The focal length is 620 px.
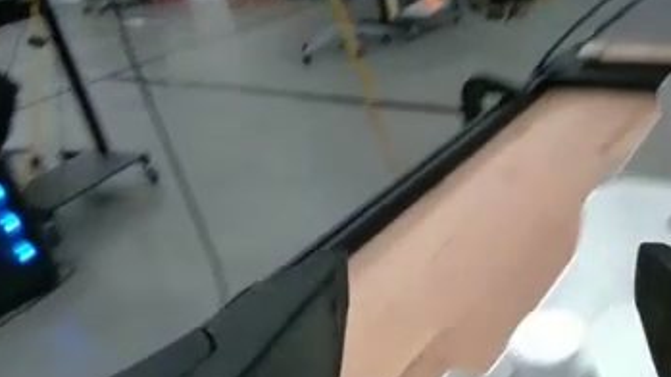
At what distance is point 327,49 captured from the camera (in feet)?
14.813

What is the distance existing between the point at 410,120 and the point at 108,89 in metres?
2.477

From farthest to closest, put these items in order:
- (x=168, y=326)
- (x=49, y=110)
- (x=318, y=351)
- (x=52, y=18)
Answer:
(x=49, y=110)
(x=52, y=18)
(x=168, y=326)
(x=318, y=351)

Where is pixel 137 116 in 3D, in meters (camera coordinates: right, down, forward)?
(-1.172, -0.442, 3.957)

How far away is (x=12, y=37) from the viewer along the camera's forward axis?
8.665 ft

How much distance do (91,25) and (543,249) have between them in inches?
226.79

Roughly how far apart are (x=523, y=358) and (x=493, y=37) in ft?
13.226

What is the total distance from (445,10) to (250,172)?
2217mm

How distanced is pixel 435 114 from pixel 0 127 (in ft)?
5.967

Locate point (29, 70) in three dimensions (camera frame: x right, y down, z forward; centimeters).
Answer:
(-148.9, -59.1, 329.5)

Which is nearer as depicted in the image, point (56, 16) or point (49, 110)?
point (56, 16)

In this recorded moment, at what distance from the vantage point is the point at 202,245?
2379 mm

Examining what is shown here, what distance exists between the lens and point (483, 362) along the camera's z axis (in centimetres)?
35.9

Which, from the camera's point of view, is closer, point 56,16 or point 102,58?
point 56,16

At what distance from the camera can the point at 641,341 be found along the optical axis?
1.097 feet

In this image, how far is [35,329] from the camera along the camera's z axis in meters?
2.137

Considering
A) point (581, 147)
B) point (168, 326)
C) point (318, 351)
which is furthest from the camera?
point (168, 326)

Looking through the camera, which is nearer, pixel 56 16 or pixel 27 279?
pixel 27 279

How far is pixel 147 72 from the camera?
484.0 centimetres

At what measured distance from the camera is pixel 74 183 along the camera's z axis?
2.827 metres

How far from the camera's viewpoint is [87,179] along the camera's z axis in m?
2.855

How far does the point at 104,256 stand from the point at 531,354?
243.6 cm

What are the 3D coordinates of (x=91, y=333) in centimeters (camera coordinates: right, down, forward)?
(-72.9, 43.8, 204.6)
